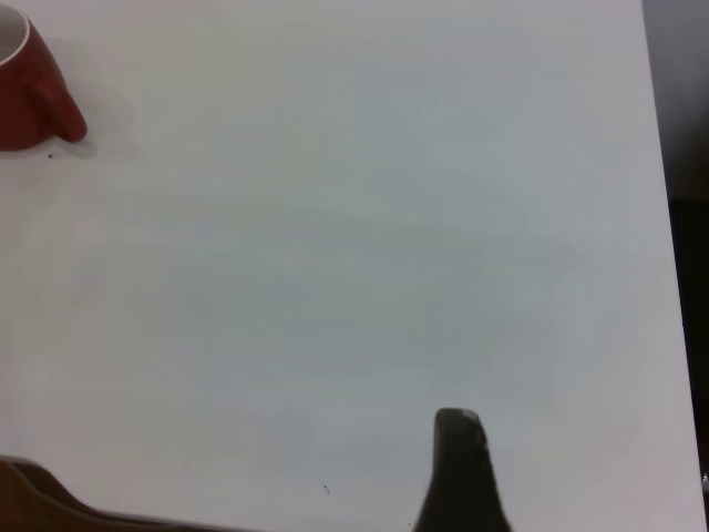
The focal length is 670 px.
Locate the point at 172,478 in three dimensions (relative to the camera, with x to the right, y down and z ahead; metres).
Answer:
(-0.116, 0.136, 0.447)

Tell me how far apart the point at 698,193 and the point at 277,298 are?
67.5 centimetres

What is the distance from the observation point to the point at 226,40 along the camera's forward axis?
63.4 cm

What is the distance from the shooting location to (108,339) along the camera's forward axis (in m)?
0.49

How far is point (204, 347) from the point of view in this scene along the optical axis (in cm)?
49.1

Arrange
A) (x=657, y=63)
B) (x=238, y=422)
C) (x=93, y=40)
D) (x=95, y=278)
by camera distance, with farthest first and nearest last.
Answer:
(x=657, y=63)
(x=93, y=40)
(x=95, y=278)
(x=238, y=422)

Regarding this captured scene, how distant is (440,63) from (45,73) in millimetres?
338

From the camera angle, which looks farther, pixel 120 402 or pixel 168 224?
pixel 168 224

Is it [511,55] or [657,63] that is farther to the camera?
[657,63]

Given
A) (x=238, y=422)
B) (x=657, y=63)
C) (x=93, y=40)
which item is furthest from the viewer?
(x=657, y=63)

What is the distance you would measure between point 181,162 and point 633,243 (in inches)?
14.80

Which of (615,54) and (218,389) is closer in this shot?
(218,389)

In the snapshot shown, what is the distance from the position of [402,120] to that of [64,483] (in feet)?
1.28

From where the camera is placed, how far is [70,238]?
1.734ft

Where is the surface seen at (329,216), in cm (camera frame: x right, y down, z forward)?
(-1.5, -4.5, 54.7)

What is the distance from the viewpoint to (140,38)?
2.071ft

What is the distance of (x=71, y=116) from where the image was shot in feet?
1.76

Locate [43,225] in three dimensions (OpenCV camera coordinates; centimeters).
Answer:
(-23.9, -3.6, 53.4)

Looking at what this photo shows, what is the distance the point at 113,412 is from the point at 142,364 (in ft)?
0.12

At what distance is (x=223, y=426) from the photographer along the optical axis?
0.46 metres

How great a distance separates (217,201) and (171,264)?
2.62 inches

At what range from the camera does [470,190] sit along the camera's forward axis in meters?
0.56

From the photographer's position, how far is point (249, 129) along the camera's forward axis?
0.59m
